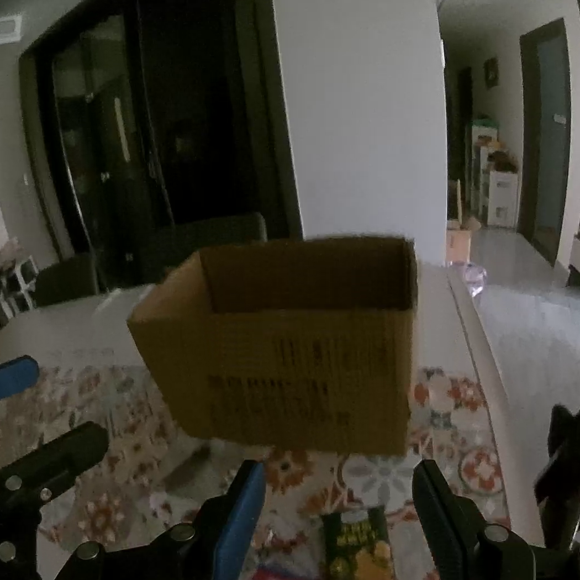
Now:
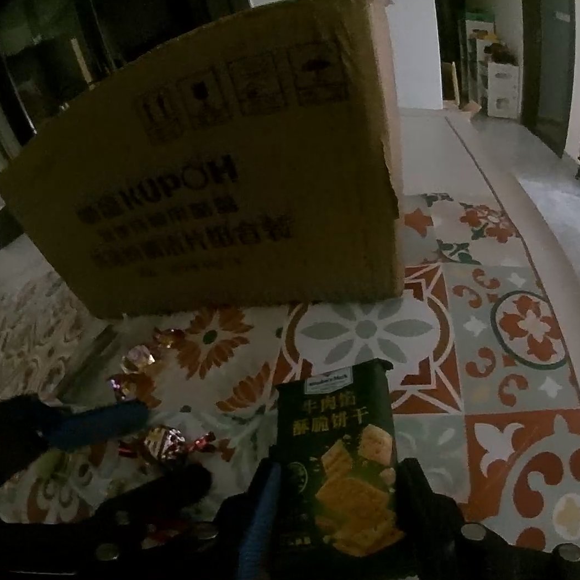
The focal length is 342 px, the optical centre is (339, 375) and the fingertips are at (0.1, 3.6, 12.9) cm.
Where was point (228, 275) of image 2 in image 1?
[304, 434]
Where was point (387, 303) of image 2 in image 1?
[398, 456]
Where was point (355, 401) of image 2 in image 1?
[370, 527]
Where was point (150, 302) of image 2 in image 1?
[240, 435]
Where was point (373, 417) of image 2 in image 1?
[380, 536]
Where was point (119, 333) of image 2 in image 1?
[212, 452]
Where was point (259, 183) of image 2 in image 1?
[338, 398]
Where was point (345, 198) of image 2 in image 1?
[382, 411]
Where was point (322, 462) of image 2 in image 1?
[355, 558]
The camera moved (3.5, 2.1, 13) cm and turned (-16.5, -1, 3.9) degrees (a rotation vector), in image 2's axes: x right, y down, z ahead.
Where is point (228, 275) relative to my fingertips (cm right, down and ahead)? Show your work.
Match in image 1: (304, 434)
Lens distortion: too large to triangulate
Estimated depth ≈ 17.1 cm
Right of the camera ≈ -5.9 cm
Down from the camera ≈ -5.3 cm
From the fingertips = (right, down, depth) - fingertips = (-5.9, -5.3, 17.1) - (0.1, 3.6, 12.9) = (-6.0, -8.9, 4.2) cm
Is that point where the fingertips would close? no
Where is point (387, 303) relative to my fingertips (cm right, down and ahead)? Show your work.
Match in image 1: (398, 456)
Lens distortion: too large to triangulate
Estimated depth ≈ 18.2 cm
Right of the camera = (x - centre x) · depth / focal length = (387 - 339) · 18.2 / 342 = 2.6 cm
Down from the camera = (y - centre y) · depth / focal length = (303 - 375) · 18.2 / 342 = -3.8 cm
From the fingertips = (right, down, depth) - fingertips = (2.6, -3.8, 18.2) - (0.1, 3.6, 12.9) = (2.5, -7.4, 5.3) cm
Is that point where the fingertips would close? no
